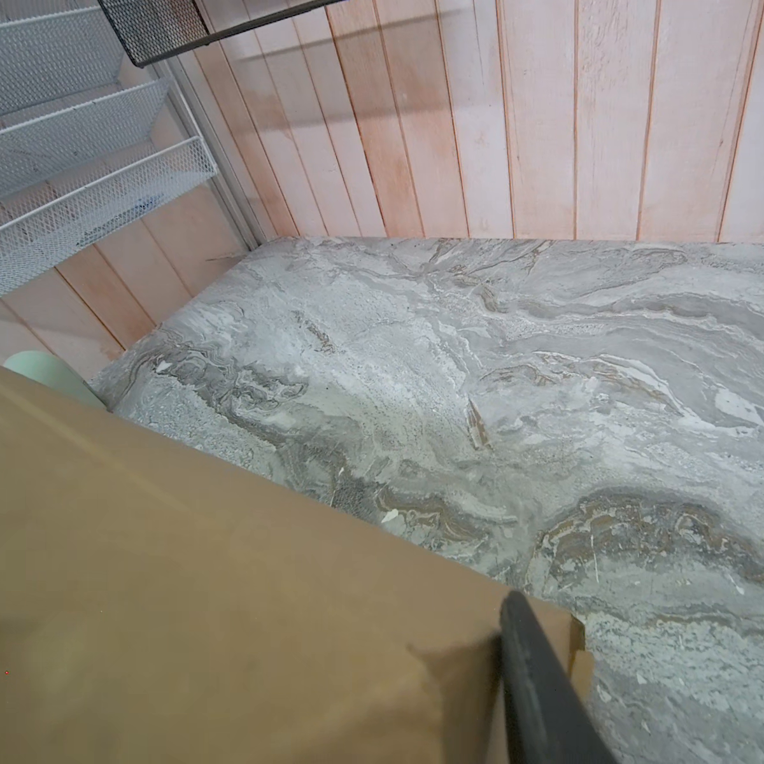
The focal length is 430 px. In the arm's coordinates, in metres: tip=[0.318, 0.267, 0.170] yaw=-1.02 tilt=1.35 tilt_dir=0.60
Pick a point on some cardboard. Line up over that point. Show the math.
Cardboard: at (349, 643)
Where the gripper would land: below the picture
Error right in the picture ≈ -0.007 m
Error up in the picture ≈ -0.013 m (as if seen from straight overhead; perspective puts the point's pixel above the landing spot)
Picture right, in the arm's axes = (cos(yaw), sin(yaw)) = (cos(-1.02), sin(-1.02)) = (0.523, -0.852)
Picture up, in the arm's axes = (-sin(yaw), cos(yaw)) = (0.852, 0.523)
Move = error right × picture right + error up × picture up = -0.007 × (0.523, -0.852) + (-0.013) × (0.852, 0.523) = (-0.015, -0.001) m
Target = tip + move = (0.318, 0.267) + (-0.015, -0.001) = (0.303, 0.266) m
Length of the move = √((-0.015)² + (-0.001)²) = 0.015 m
Lined up to begin with (within 0.02 m)? 0.015 < 0.02, so yes
